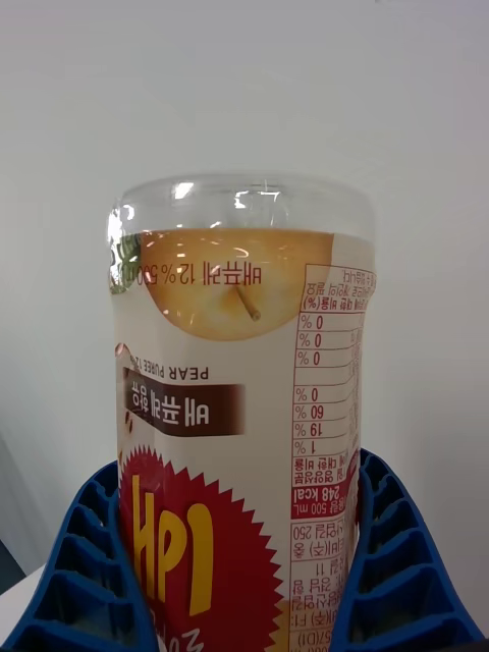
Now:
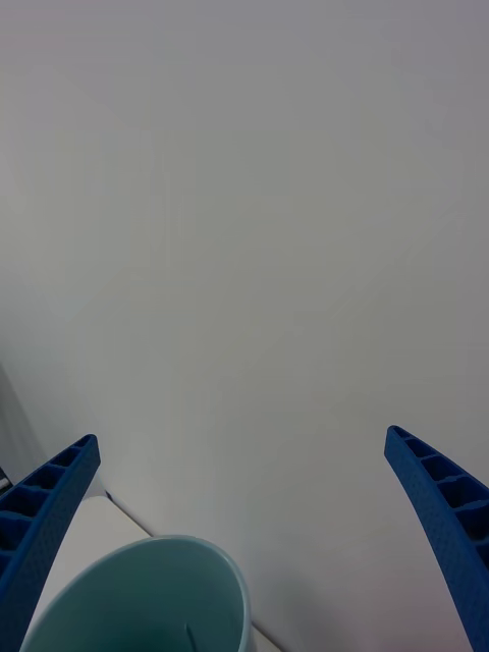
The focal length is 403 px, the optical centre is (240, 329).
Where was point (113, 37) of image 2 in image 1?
[95, 110]
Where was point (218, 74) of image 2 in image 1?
[188, 144]
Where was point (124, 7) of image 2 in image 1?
[105, 86]
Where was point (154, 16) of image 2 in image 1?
[131, 95]
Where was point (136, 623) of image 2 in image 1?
out of view
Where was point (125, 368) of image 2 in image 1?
[109, 408]
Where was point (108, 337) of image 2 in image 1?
[92, 378]
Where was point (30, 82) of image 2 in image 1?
[18, 144]
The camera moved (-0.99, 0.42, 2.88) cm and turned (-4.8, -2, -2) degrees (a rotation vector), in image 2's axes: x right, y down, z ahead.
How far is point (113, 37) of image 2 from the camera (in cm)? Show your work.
Same point in image 1: (95, 110)
Lens distortion: too large to triangulate
Depth ≈ 35.6 cm
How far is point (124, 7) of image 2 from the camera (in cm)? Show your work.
Same point in image 1: (105, 86)
Lens distortion: too large to triangulate
Depth ≈ 33.6 cm
